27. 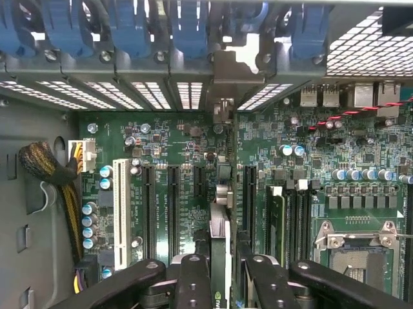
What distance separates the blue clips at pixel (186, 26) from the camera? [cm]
8.1 cm.
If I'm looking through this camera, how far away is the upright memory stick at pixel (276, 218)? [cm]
19.1 cm.
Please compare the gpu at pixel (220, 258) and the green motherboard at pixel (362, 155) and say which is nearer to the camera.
The gpu.
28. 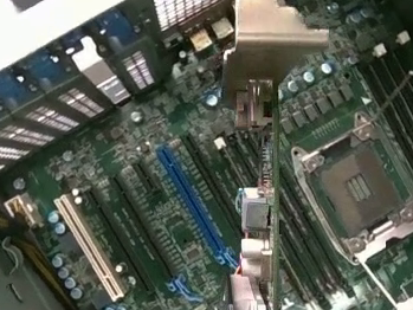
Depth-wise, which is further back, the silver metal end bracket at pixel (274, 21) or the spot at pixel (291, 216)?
The spot at pixel (291, 216).
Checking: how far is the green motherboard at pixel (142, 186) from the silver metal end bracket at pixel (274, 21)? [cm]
24.4 cm.
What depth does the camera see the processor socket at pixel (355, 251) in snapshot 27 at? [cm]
21.4 cm.
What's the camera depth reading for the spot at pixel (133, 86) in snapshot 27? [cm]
11.8 cm.
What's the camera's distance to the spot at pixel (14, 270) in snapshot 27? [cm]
13.9 cm.
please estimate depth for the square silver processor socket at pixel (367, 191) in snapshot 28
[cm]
35.1 cm.
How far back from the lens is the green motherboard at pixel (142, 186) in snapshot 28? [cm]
35.0 cm.
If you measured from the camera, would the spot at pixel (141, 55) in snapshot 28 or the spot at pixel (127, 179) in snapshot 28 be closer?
The spot at pixel (141, 55) in snapshot 28.
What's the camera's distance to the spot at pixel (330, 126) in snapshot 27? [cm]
19.8 cm.
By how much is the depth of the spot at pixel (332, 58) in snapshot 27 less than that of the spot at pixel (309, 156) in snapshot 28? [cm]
21.6 cm.
